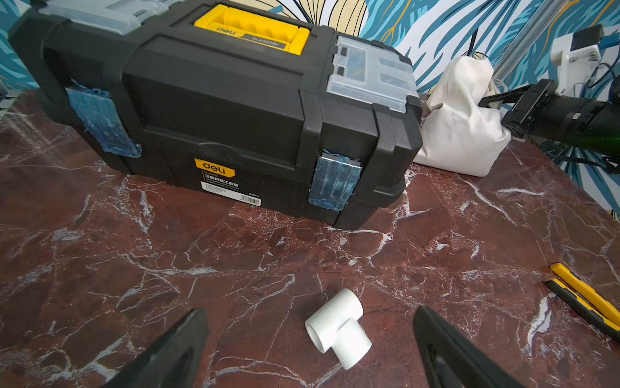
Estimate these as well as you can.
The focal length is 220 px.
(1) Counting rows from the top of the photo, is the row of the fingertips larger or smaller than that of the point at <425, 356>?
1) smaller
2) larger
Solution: 1) smaller
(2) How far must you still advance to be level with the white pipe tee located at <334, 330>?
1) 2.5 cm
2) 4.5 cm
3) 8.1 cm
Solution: 3) 8.1 cm
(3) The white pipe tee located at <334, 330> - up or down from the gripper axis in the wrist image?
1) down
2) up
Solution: 1) down
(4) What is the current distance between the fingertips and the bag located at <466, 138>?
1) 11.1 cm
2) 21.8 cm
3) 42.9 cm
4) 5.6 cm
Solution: 3) 42.9 cm
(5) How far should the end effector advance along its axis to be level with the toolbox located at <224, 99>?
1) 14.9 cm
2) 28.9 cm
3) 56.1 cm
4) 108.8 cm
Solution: 1) 14.9 cm
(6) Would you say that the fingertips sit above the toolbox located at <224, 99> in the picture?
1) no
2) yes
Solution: 1) no
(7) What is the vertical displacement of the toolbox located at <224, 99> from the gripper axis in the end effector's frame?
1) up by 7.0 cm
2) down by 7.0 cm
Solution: 1) up by 7.0 cm
